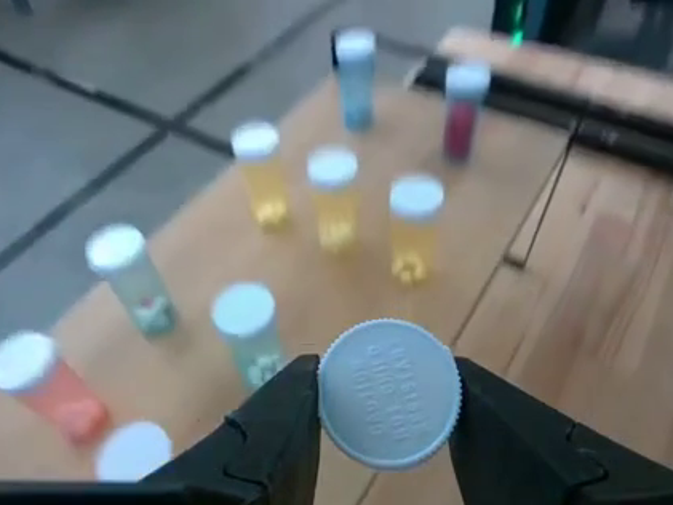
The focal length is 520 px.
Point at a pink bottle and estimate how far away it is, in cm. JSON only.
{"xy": [29, 373], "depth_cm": 20.7}
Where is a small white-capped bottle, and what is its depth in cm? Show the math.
Pixel: (122, 264)
Opposite edges: (111, 290), (157, 270)
Span in the image = √((157 − 111)² + (290 − 270)²) = 50 px
Physical span ≈ 2.3 cm
Depth = focal length × physical span / span in the image = 520 × 2.3 / 50 = 23.9 cm
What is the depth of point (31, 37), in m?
2.51
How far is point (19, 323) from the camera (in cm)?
151.0
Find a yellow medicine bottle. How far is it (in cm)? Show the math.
Pixel: (416, 190)
Opposite edges: (392, 229), (435, 229)
Span in the image = 435 − 392 = 43 px
Physical span ≈ 2.2 cm
Depth = focal length × physical span / span in the image = 520 × 2.2 / 43 = 26.6 cm
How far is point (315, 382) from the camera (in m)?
0.09
